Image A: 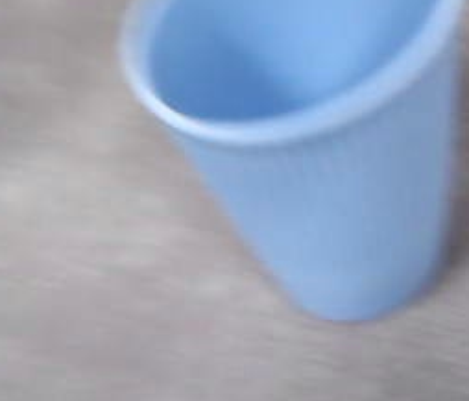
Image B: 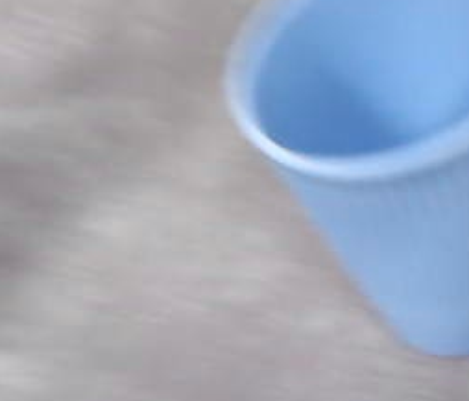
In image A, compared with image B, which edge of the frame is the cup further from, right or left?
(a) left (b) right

b

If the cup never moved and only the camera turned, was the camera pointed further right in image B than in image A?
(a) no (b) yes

a

